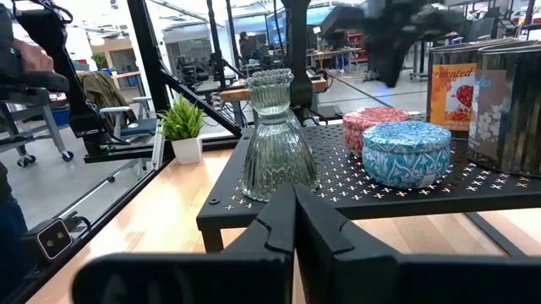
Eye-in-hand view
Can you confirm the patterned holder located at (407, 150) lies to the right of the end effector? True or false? True
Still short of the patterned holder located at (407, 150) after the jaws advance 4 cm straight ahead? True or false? True
